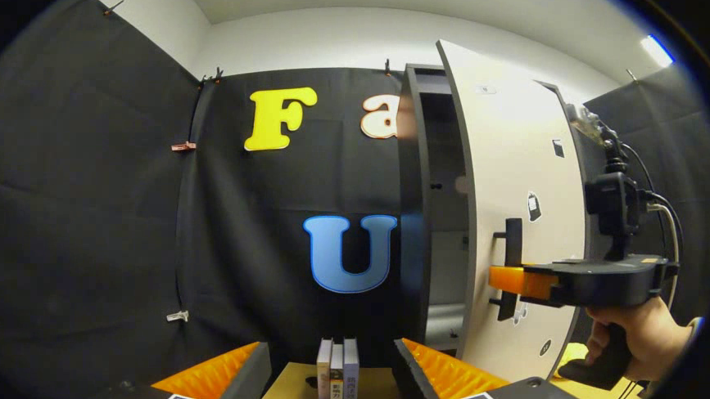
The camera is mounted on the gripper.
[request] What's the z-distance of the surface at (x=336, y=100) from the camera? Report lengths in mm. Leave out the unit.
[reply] 970
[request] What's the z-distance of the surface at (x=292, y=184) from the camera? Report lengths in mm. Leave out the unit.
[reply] 888
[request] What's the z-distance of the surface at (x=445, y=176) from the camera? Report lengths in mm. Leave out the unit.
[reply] 749
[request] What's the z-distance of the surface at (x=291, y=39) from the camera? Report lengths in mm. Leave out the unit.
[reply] 1062
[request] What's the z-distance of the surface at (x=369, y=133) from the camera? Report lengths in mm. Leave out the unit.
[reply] 953
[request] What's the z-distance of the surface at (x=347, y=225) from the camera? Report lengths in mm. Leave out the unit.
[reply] 860
